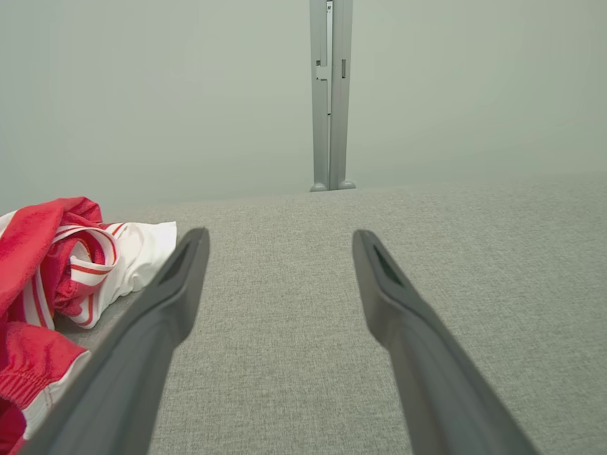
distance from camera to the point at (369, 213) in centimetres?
That's 40.5 cm.
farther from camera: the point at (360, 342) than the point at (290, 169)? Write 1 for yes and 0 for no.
0
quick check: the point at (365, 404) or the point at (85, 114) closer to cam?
That's the point at (365, 404).
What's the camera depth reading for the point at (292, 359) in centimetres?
That's 23.5 cm.
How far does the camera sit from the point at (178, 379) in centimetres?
I'd estimate 22.4 cm.
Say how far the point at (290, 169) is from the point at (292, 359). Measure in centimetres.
Around 58.7 cm.
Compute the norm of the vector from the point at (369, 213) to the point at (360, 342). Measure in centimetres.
My estimate is 18.9 cm.
